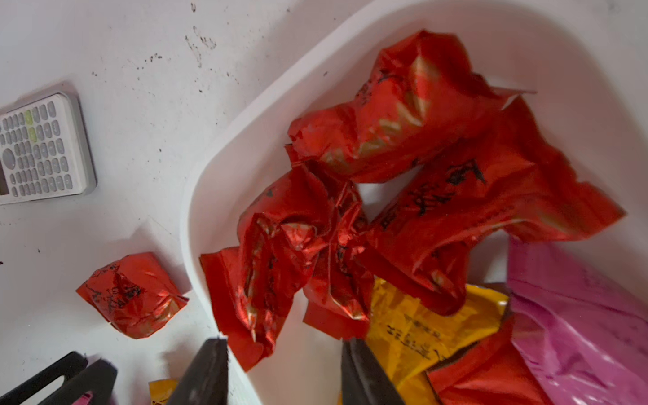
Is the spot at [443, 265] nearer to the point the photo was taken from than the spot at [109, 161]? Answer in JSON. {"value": true}
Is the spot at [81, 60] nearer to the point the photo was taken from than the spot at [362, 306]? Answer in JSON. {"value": false}
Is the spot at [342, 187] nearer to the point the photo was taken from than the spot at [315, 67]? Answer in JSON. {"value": false}
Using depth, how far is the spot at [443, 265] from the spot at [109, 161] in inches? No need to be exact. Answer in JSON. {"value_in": 10}
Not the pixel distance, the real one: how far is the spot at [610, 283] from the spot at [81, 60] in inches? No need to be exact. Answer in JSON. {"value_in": 14}
